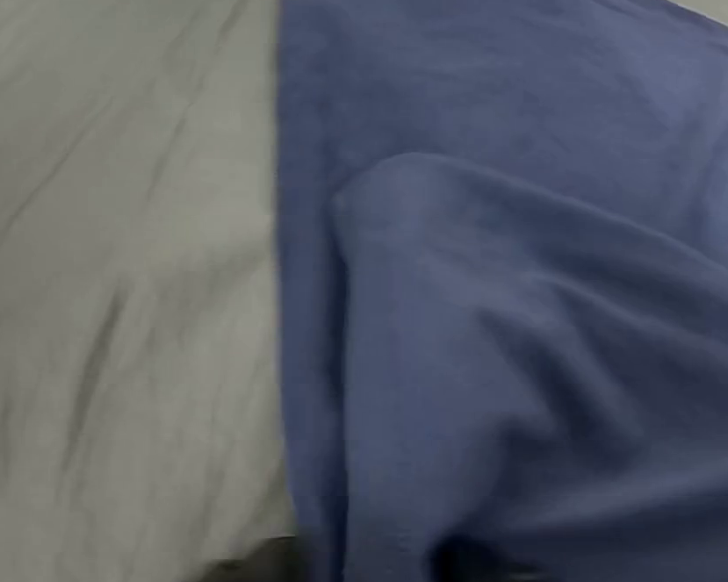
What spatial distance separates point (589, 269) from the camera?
158mm

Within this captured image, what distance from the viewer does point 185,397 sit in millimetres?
119

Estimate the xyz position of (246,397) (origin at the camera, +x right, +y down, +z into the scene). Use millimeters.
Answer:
(-30, 27, 123)

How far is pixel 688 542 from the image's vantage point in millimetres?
128

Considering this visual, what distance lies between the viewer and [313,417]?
123mm

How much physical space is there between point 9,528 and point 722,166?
31.6 centimetres

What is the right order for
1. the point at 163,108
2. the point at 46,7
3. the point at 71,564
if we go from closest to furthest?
the point at 71,564
the point at 163,108
the point at 46,7

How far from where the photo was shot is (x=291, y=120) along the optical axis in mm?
164

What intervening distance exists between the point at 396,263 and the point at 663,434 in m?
0.107

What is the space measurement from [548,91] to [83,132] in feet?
0.600

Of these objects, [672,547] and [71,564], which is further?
[672,547]

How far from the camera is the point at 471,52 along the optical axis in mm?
196

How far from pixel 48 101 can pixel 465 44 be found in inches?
6.68

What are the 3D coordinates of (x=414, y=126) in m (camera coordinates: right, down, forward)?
(0.018, -0.058, 0.170)

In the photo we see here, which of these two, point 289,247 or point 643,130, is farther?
point 643,130

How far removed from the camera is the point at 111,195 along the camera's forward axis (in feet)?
0.457

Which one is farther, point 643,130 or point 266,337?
point 643,130

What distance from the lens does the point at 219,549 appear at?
0.105 m

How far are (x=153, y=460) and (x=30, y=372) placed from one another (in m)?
0.043

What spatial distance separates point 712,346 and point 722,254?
50 millimetres

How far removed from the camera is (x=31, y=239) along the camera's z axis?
0.423 ft

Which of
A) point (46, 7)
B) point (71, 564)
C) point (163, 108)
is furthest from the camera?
point (46, 7)

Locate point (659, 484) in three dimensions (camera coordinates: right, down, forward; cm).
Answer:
(9.5, 6.1, 13.4)
